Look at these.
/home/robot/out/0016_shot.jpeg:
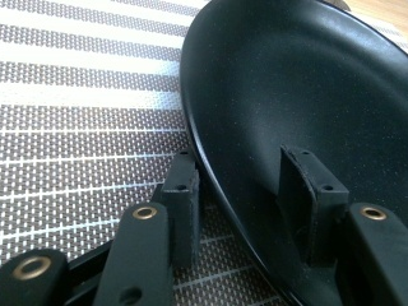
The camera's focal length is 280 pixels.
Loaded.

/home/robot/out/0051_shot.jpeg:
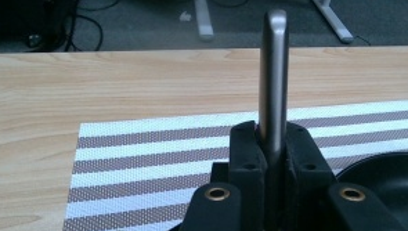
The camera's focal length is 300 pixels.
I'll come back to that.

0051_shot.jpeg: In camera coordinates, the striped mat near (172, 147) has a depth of twenty-four centimetres.
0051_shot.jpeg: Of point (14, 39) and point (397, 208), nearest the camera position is point (397, 208).
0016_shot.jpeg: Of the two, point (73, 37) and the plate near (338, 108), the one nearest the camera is point (73, 37).
